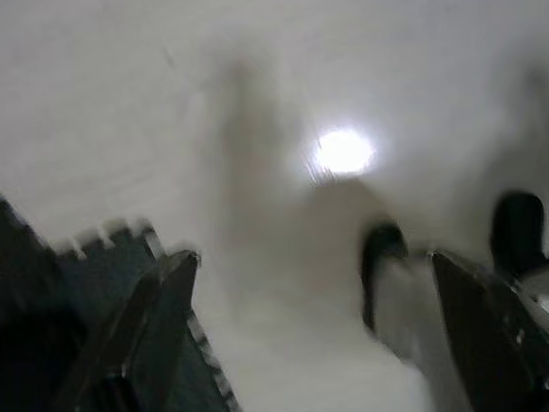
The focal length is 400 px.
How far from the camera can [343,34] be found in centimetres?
55.6

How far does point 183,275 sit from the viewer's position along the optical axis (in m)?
0.100

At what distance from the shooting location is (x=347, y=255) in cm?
61.0

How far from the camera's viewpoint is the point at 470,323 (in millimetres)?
88

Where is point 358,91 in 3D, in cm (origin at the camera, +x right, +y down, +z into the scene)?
(12.1, -16.5, 56.5)

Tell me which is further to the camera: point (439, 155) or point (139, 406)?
point (439, 155)

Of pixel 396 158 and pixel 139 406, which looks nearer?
pixel 139 406

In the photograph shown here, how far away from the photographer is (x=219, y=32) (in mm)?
575

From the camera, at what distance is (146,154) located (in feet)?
1.997

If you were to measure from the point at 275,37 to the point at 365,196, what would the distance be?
263 mm

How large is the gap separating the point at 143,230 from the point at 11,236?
196 millimetres

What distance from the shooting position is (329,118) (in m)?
0.575

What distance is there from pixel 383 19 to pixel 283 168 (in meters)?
0.251

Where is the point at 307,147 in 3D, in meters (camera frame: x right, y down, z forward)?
(0.048, -0.086, 0.585)

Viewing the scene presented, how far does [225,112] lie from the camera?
588 mm

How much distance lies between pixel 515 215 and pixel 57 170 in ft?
2.244

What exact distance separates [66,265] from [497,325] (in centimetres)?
64.6

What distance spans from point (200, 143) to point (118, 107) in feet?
0.438

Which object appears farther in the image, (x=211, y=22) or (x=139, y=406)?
(x=211, y=22)

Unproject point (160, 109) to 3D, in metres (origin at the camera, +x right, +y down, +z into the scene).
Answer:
(-0.169, -0.143, 0.596)

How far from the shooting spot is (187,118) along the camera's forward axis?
594 millimetres
